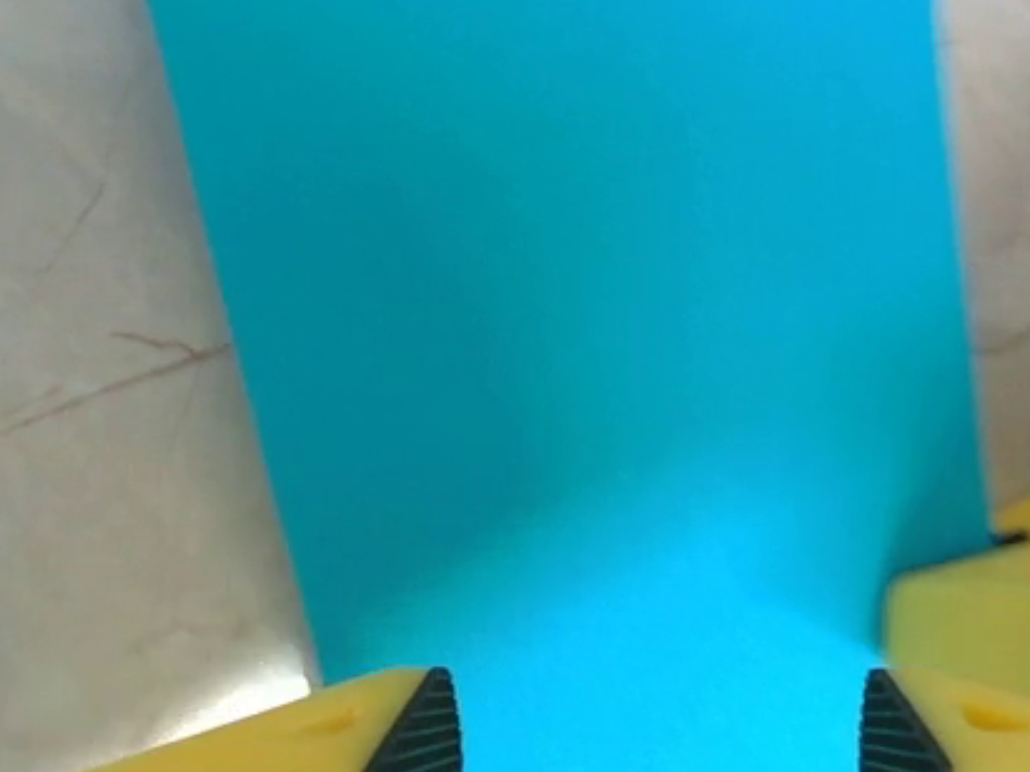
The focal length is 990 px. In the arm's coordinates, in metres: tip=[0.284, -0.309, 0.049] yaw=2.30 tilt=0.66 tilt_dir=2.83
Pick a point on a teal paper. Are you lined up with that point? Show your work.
Teal paper: at (572, 156)
Going straight down, the gripper lands at: (517, 614)
Gap right in the picture ~ 0.009 m
Gap up in the picture ~ 0.054 m
Picture right, in the arm's axes = (cos(yaw), sin(yaw)) = (cos(2.30), sin(2.30)) = (-0.666, 0.746)
Picture up, in the arm's axes = (-sin(yaw), cos(yaw)) = (-0.746, -0.666)
Move = gap right * picture right + gap up * picture up = 0.009 * (-0.666, 0.746) + 0.054 * (-0.746, -0.666) = (-0.046, -0.029) m
New position = tip + move = (0.284, -0.309) + (-0.046, -0.029) = (0.238, -0.338) m
Distance to move = sqrt((-0.046)**2 + (-0.029)**2) = 0.054 m
Lined up (within 0.02 m)? 0.054 >= 0.02, so no
